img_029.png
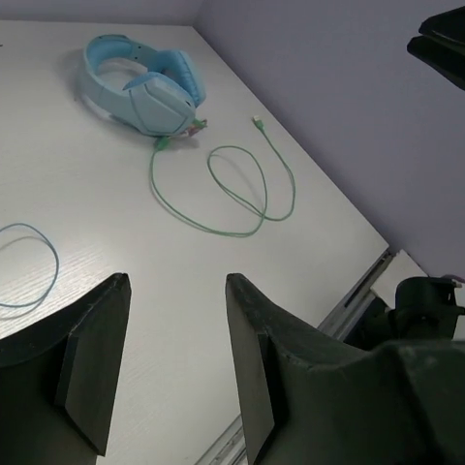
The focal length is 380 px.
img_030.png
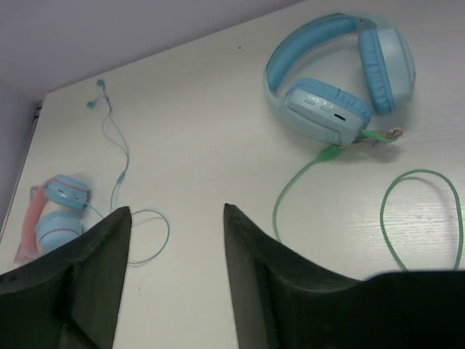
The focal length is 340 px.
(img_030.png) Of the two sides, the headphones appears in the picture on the right.
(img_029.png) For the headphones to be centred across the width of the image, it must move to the right.
